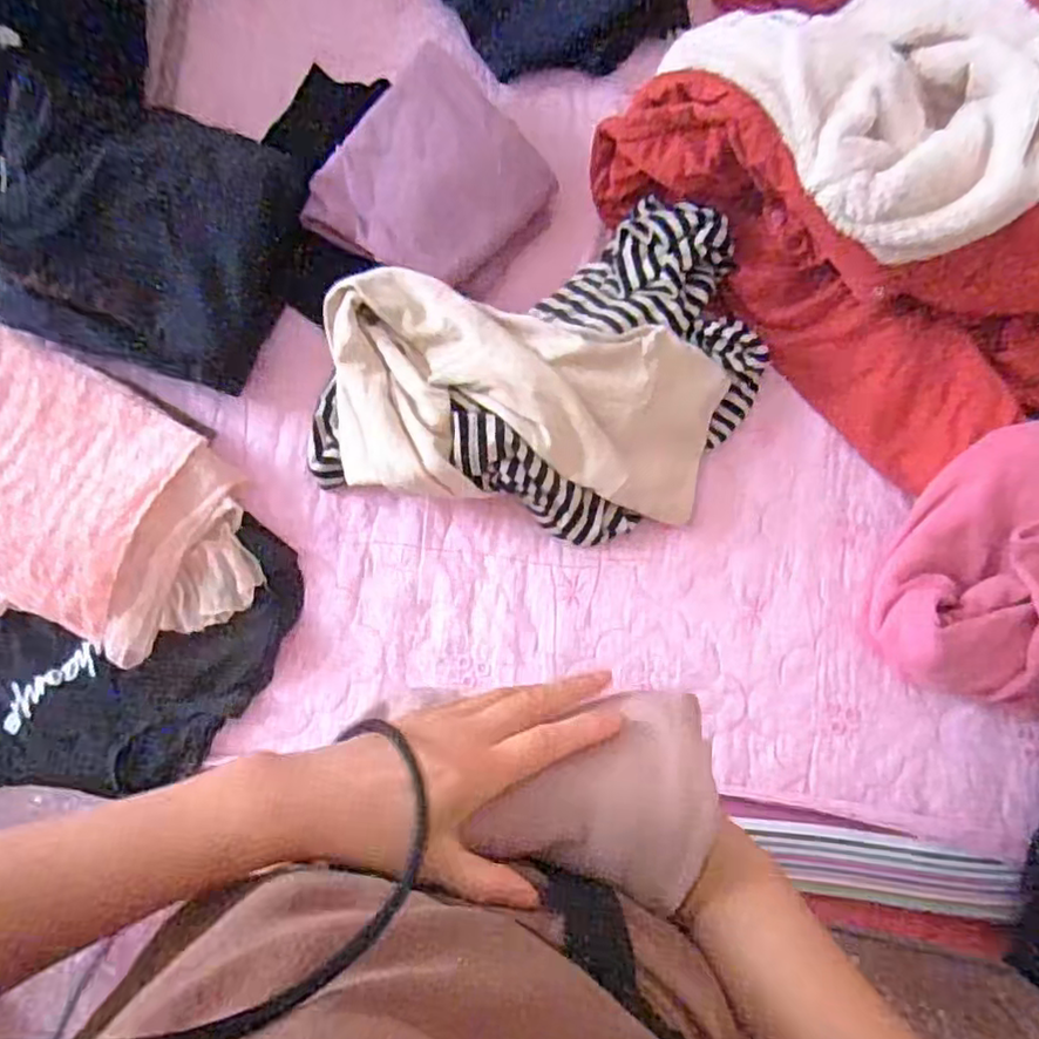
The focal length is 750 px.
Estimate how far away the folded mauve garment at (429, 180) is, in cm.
81.0
